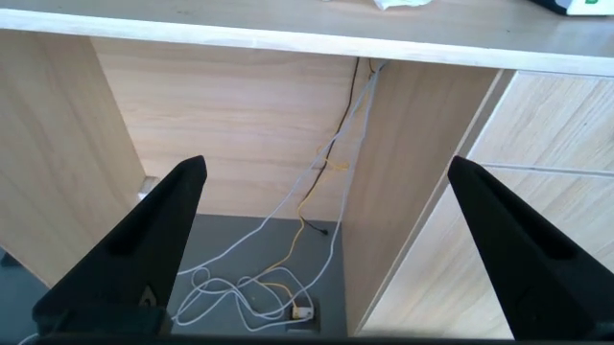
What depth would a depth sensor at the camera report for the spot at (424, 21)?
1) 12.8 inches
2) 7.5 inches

1

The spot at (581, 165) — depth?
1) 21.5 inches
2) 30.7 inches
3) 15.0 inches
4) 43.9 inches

3

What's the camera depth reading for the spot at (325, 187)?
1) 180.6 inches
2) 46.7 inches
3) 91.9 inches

2

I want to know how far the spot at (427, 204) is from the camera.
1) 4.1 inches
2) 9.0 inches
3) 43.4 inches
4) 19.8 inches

4

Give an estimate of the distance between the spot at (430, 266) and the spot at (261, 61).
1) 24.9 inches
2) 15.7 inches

1

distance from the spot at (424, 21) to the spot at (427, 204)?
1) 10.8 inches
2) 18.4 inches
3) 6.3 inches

1

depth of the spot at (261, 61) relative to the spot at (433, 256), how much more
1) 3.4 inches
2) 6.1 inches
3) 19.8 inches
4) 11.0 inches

4

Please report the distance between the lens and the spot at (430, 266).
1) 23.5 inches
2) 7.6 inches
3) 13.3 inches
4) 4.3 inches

1

